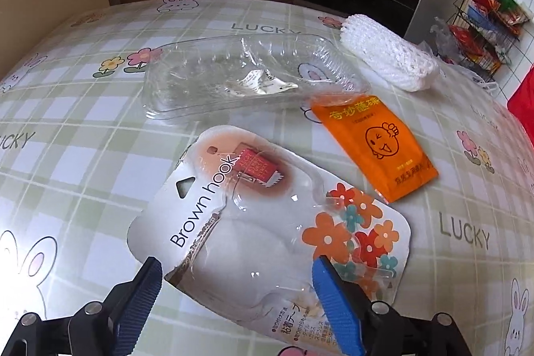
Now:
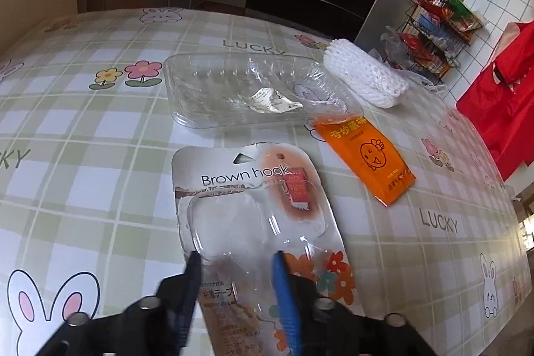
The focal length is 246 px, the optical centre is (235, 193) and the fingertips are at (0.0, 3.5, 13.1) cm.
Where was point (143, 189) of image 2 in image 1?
[110, 167]
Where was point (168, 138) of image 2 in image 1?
[145, 120]
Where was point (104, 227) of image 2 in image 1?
[72, 200]
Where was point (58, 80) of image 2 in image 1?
[70, 70]
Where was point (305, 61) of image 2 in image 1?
[310, 38]
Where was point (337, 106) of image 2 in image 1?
[340, 84]
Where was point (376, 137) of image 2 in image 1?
[389, 121]
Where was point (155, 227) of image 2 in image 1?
[110, 202]
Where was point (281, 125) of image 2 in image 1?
[269, 108]
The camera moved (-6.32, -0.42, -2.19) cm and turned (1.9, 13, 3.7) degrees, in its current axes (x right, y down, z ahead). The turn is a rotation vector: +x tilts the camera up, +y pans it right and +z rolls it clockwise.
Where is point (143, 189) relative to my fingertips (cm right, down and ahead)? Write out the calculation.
In image 1: (110, 167)
Lens distortion: too large to triangulate
Depth by eye ~ 16.0 cm
Right of the camera ~ -6.3 cm
Down from the camera ~ -0.3 cm
Offset = (right, down, depth) - fingertips = (-6.3, -0.3, 16.0) - (0.0, 3.5, 13.1) = (-6.3, -3.8, 2.9) cm
If I closed now, would that point be between the fingertips? no
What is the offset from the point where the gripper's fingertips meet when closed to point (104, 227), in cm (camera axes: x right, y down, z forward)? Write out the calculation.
In image 1: (72, 200)
Lens distortion: too large to triangulate
Depth by eye ~ 14.0 cm
Right of the camera ~ -8.3 cm
Down from the camera ~ 2.2 cm
Offset = (right, down, depth) - fingertips = (-8.3, 2.2, 14.0) - (0.0, 3.5, 13.1) = (-8.3, -1.3, 0.9) cm
If I closed now, would that point be between the fingertips? no
